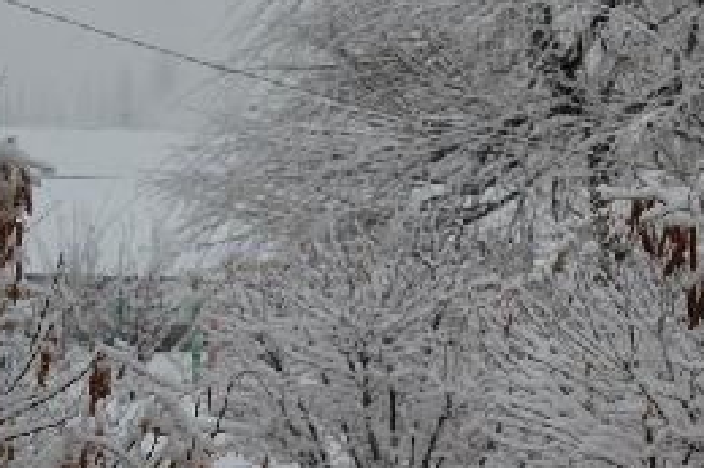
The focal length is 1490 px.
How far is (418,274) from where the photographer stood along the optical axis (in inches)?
423

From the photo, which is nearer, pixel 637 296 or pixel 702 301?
pixel 702 301

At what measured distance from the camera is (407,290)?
10.5m

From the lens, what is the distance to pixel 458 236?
15.7m

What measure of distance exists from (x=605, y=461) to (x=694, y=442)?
592 mm

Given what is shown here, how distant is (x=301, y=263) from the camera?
11.2 m

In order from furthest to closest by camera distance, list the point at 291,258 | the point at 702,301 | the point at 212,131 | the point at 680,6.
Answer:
the point at 212,131 > the point at 680,6 > the point at 291,258 > the point at 702,301

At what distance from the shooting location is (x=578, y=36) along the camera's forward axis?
1594 centimetres

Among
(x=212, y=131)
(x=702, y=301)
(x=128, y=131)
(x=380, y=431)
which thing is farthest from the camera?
(x=128, y=131)

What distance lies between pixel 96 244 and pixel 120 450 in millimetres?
21060

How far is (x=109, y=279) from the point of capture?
22780 millimetres

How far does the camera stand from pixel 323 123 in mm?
16486

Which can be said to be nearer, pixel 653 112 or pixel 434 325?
pixel 434 325

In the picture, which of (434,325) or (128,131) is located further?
(128,131)

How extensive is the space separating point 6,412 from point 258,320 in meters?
7.16

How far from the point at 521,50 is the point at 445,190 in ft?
5.75

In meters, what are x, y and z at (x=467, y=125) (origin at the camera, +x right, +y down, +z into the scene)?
(1.21, -1.14, 15.85)

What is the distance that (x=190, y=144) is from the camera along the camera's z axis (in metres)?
18.5

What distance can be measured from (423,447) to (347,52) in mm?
8095

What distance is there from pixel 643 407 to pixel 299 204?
9.26 metres

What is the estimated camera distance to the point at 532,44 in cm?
1631

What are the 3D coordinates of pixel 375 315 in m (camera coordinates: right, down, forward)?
(0.15, 0.54, 9.91)

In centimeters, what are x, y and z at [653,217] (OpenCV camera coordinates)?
(75, -4, 371)
